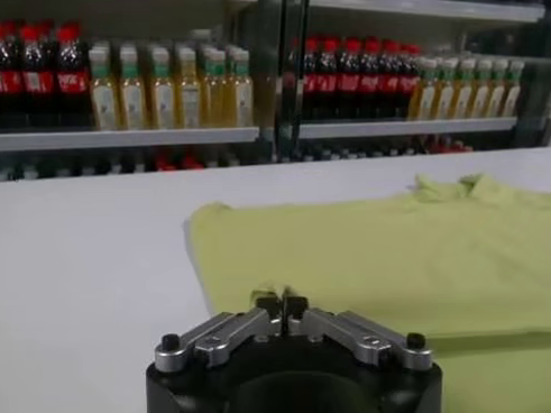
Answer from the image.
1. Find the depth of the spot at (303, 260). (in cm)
34cm
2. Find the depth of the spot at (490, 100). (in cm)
133cm
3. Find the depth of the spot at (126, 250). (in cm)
33cm
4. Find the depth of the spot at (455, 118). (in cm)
131cm
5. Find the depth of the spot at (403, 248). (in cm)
37cm
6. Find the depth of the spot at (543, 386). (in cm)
23cm
